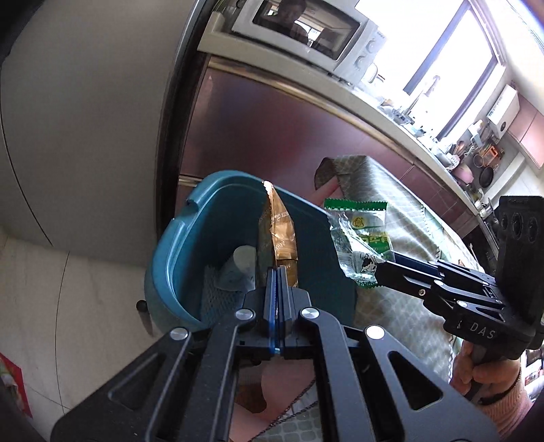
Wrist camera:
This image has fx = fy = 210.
Q: If I'm looking through this camera, how far away is the white cup at x=243, y=255?
[A] 5.7 inches
[B] 1.2 inches
[C] 2.6 inches
[D] 12.4 inches
A: [D] 12.4 inches
Q: If I'm looking through this camera, how far away is the bin at x=177, y=238?
[A] 13.2 inches
[B] 18.7 inches
[C] 9.4 inches
[D] 6.7 inches
A: [D] 6.7 inches
Q: If I'm looking through this camera, how far away is the surface at x=273, y=347?
[A] 1.3 inches
[B] 0.6 inches
[C] 5.5 inches
[D] 2.6 inches
A: [D] 2.6 inches
Q: If I'm looking through this camera, how far away is the surface at x=134, y=274?
[A] 45.2 inches
[B] 27.8 inches
A: [B] 27.8 inches
